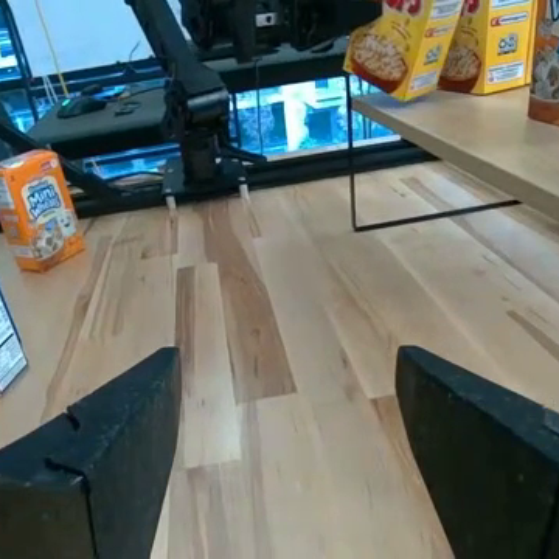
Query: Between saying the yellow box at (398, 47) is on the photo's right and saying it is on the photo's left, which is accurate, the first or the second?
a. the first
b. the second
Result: a
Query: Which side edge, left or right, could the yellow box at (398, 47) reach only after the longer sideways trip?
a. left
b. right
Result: a
